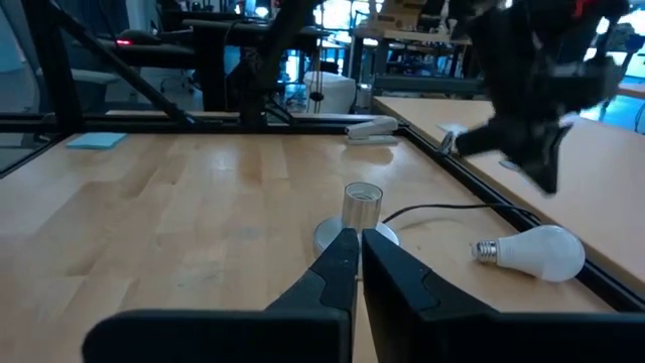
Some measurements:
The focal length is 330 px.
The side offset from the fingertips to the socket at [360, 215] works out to 2.5 cm to the right.
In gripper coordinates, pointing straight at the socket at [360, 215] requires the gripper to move down.
